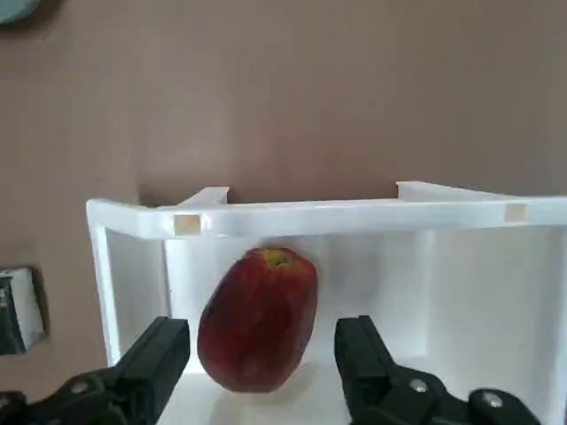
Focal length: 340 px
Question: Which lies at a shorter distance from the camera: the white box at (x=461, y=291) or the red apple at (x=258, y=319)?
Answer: The red apple.

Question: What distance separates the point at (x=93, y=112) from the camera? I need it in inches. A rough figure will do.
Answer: The camera is 9 inches from the point at (x=93, y=112).

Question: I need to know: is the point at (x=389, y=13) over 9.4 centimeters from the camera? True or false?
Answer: true

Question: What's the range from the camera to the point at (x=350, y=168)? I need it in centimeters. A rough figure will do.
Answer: Maybe 24 centimeters.

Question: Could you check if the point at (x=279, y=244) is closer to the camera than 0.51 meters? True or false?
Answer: true

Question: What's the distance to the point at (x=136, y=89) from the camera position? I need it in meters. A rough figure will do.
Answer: Maybe 0.22 meters.

